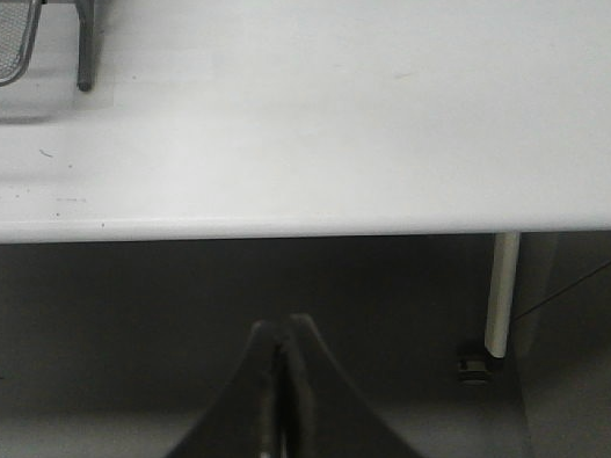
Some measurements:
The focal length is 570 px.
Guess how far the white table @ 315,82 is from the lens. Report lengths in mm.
436

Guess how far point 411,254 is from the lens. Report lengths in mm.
1134

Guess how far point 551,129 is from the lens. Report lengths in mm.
432

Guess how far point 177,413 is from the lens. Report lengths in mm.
1055

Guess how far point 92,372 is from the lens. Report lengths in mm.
1072

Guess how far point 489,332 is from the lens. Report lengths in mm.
1048

